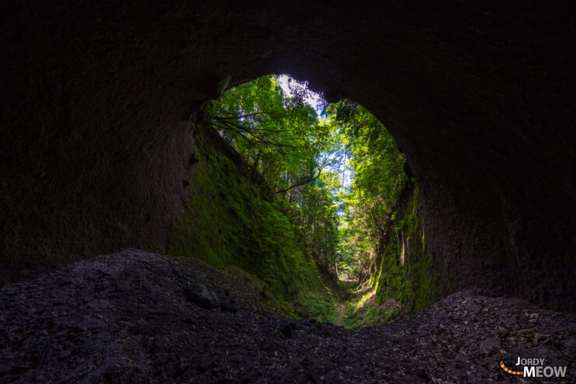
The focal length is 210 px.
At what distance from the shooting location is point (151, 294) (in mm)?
2818

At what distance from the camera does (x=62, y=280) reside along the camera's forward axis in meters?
2.52

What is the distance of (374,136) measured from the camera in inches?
255

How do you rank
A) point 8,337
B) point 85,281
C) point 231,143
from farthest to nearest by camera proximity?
point 231,143 → point 85,281 → point 8,337

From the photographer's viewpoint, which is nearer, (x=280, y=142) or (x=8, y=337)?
(x=8, y=337)

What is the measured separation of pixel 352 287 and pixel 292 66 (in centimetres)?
1952

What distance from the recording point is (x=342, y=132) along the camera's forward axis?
7.25m

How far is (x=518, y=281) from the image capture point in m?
2.79

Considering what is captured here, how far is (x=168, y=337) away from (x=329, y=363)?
5.33 feet

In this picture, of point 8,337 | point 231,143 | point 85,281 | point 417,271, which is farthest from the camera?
point 231,143

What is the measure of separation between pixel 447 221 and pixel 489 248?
35.6 inches

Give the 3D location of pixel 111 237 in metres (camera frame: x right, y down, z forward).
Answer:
(-2.98, 0.76, 3.60)

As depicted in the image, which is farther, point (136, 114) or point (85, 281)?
point (136, 114)

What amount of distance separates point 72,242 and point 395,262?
8751 millimetres

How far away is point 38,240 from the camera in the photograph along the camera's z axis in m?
2.56

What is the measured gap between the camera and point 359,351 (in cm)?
249

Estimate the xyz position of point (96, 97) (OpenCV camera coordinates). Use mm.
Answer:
(-2354, -1160, 2625)

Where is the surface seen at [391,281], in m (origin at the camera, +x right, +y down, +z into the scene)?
(3.81, 3.31, 7.87)

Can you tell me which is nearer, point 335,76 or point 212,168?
point 335,76

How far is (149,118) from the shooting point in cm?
364

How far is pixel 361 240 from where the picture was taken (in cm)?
1259

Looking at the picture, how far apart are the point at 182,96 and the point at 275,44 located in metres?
1.85

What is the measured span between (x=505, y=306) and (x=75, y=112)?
19.1 feet
